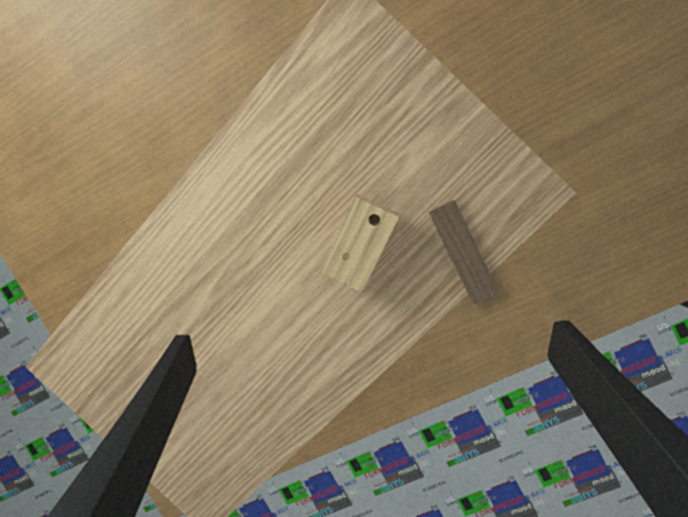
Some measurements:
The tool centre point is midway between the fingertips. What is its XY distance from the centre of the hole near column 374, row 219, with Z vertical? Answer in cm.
about 1.0 centimetres
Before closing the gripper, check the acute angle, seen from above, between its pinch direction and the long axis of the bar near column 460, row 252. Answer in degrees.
about 66 deg
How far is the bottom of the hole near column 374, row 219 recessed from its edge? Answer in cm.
about 1.8 centimetres
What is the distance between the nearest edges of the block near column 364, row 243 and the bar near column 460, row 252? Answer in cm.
about 2.9 centimetres
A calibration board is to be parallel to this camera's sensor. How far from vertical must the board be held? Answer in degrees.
about 77 deg
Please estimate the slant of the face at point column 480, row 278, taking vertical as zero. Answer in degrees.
about 90 deg
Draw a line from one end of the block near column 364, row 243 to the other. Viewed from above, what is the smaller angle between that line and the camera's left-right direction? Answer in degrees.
about 65 deg
